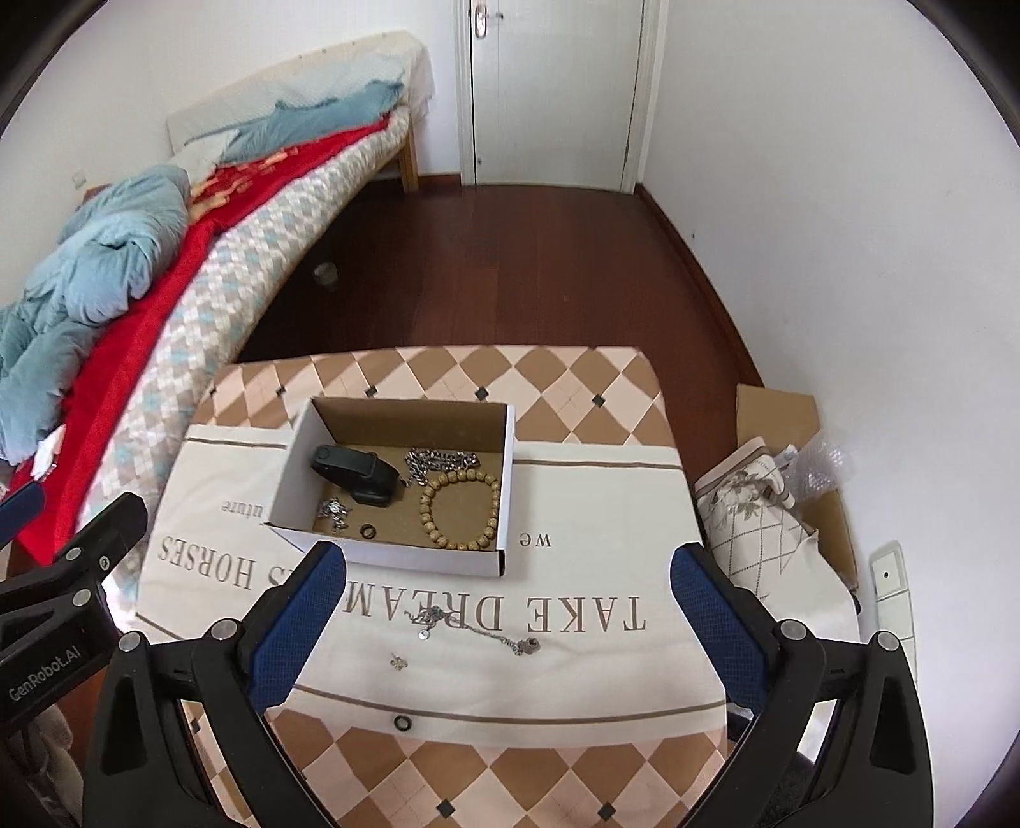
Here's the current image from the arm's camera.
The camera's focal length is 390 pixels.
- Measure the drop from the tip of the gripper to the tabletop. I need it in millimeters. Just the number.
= 187
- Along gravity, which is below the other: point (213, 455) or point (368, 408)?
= point (213, 455)
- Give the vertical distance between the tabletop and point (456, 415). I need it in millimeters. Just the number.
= 53
